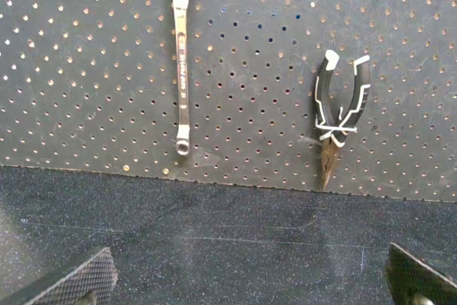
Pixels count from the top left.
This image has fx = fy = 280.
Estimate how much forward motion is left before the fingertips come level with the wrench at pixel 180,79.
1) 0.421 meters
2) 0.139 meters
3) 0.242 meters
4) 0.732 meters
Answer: 3
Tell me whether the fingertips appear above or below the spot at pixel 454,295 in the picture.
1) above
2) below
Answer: 1
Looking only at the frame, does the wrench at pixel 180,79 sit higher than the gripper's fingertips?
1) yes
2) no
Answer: 1
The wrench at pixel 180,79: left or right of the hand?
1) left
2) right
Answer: 1
